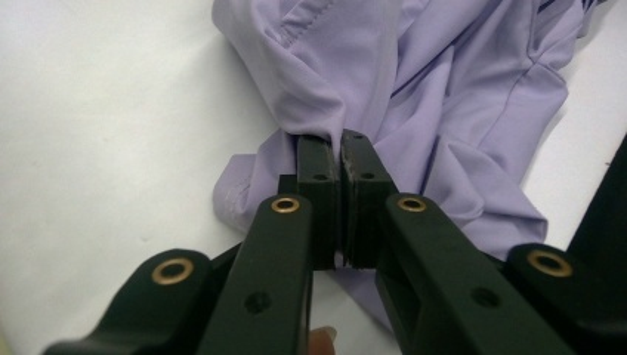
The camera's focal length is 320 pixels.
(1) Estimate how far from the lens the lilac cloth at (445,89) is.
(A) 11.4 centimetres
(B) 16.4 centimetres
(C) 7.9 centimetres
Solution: (B)
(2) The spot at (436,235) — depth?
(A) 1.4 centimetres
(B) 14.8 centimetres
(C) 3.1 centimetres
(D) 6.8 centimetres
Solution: (D)
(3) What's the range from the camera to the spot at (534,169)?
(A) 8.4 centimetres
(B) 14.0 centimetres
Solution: (B)
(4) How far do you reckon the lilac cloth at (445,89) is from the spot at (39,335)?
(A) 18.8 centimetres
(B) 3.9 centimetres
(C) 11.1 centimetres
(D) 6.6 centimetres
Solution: (A)
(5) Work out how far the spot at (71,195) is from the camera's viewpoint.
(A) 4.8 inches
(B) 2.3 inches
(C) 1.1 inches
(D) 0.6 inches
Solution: (A)
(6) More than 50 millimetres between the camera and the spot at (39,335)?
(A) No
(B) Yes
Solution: (B)
